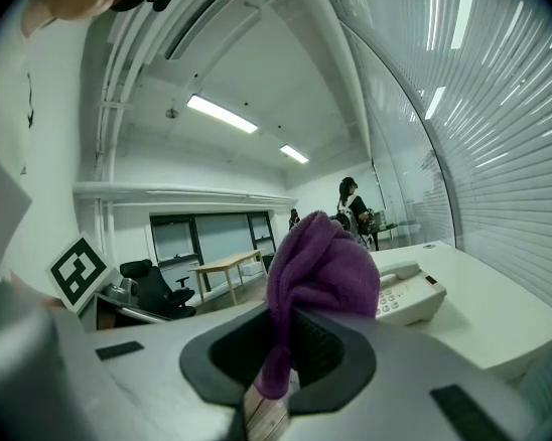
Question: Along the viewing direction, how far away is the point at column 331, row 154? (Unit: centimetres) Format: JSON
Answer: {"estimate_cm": 455.2}

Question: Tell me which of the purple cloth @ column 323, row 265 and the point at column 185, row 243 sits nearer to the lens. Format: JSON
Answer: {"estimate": "purple cloth @ column 323, row 265"}

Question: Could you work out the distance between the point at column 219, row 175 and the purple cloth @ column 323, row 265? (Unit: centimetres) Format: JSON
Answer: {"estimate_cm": 369.7}

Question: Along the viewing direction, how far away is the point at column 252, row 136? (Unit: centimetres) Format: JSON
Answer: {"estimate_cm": 333.5}

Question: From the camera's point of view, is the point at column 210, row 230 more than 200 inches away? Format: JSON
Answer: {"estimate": false}

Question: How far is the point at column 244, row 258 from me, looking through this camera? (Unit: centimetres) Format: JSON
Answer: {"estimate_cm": 241.8}

